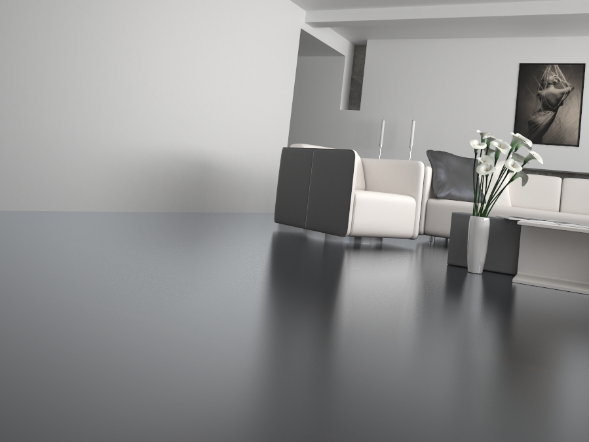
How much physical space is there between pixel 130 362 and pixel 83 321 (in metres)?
0.31

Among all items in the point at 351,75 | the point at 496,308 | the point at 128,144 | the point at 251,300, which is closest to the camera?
the point at 251,300

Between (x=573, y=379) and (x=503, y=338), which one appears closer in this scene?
(x=573, y=379)

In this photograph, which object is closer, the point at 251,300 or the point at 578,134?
the point at 251,300

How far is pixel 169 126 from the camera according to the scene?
502cm

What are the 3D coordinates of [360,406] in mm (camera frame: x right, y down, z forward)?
(120, 333, 1101)

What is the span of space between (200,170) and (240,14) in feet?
5.44

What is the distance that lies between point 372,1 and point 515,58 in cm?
208

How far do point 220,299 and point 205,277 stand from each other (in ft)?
1.22

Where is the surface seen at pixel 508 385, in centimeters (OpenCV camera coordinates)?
(47, 36, 131)

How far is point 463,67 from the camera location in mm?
7270

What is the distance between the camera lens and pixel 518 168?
115 inches

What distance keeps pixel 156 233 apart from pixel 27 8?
1.74 metres

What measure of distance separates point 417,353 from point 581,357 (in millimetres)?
501

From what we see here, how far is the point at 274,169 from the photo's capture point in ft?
22.0

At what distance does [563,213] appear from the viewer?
460 cm

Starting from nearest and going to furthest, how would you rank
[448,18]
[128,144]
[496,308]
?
[496,308], [128,144], [448,18]

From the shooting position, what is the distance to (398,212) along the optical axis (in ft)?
14.1

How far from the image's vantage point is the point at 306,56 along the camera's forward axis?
8.35 m

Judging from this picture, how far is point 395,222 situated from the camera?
429 centimetres

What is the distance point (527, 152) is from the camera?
6.93 meters

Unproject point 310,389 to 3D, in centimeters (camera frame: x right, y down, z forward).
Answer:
(3, 32, 116)

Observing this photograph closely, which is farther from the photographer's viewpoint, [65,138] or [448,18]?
[448,18]
